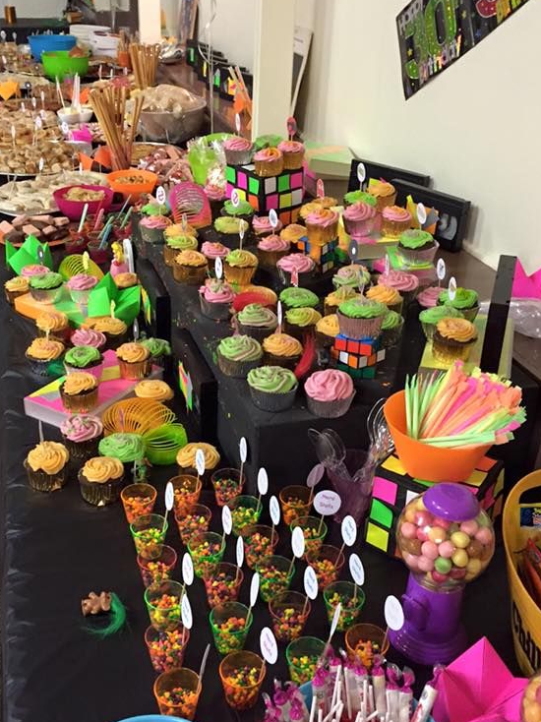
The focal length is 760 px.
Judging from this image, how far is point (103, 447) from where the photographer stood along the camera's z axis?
1353mm

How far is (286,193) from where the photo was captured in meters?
1.92

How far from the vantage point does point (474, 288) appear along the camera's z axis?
1.81 m

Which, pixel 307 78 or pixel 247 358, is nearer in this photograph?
pixel 247 358

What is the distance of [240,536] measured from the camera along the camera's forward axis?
3.77 feet

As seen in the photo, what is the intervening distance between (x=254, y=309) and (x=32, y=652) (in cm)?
71

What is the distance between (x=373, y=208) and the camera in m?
1.80

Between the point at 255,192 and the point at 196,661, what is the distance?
1175 millimetres

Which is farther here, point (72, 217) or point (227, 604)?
point (72, 217)

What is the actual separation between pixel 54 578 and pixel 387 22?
1916mm

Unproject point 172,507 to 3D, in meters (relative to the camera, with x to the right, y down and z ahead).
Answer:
(-0.15, 0.23, 1.20)

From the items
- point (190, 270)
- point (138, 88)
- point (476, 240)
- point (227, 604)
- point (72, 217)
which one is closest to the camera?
point (227, 604)

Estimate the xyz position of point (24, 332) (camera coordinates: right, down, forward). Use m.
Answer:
(-0.59, -0.07, 1.82)

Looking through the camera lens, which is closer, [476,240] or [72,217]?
[476,240]

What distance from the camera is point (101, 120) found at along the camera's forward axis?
270 cm

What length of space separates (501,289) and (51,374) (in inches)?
37.6

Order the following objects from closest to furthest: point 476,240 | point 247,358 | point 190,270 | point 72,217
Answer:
point 247,358 → point 190,270 → point 476,240 → point 72,217

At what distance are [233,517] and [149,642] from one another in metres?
0.27

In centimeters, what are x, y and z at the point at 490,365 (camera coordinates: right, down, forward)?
(38, 1, 131)

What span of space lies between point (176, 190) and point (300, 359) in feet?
2.62

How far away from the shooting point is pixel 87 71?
13.4 ft

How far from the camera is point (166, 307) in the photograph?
5.68 ft

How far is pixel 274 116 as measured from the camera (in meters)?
2.61
